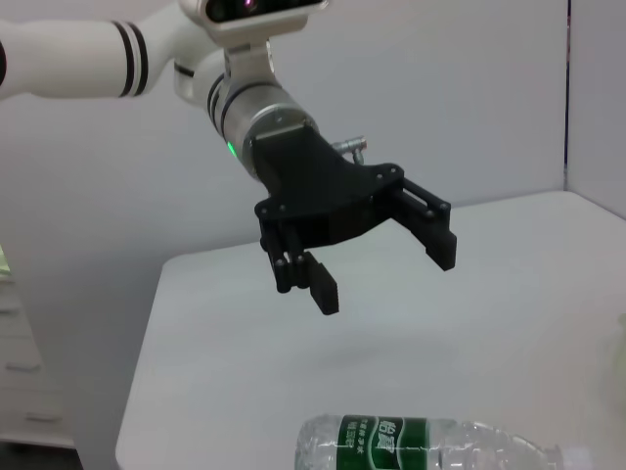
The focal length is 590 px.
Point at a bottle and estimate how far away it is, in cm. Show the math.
Pixel: (431, 445)
Endpoints: (296, 442), (531, 442)
Size in pixels = 531 - 296 = 235 px
True size ≈ 14.3 cm
Distance = focal length × true size / size in pixels = 590 × 14.3 / 235 = 35.9 cm
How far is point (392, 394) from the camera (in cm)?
49.4
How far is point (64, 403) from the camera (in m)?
0.954
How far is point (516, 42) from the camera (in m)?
0.802
